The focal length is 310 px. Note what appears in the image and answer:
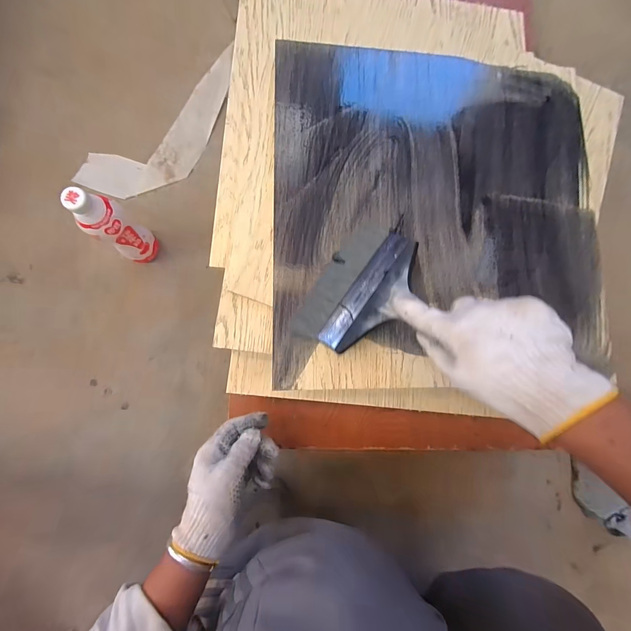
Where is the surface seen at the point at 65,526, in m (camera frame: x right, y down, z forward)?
(-0.411, 0.347, 0.517)

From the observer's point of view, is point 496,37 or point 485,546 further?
point 485,546

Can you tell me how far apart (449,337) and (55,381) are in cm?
65.5

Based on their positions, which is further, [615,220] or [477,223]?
[615,220]

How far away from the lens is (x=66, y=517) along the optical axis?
1.704 feet

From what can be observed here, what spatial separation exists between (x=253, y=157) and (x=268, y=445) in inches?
14.99

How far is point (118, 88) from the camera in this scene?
65.3 cm

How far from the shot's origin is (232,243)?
1.347ft

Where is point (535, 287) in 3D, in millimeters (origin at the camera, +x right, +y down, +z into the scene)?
(293, -37, 420)

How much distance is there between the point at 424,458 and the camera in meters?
0.61

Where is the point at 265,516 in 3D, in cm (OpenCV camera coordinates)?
(-8.4, 33.5, 52.4)

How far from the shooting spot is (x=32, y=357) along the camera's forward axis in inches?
22.12

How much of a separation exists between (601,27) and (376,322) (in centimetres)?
97.8

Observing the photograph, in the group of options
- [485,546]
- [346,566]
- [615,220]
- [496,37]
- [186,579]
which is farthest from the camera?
[615,220]

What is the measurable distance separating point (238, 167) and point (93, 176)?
15.13 inches

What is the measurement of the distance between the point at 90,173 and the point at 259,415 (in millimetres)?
583

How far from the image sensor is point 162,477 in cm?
54.9

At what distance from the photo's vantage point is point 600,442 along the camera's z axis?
0.22m

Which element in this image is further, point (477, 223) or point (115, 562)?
point (115, 562)

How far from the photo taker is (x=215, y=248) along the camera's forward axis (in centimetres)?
41.3

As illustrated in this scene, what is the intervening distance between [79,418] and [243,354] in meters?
0.36

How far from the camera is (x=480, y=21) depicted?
499mm

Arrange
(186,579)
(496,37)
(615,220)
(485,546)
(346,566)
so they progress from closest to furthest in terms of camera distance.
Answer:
(346,566), (186,579), (496,37), (485,546), (615,220)
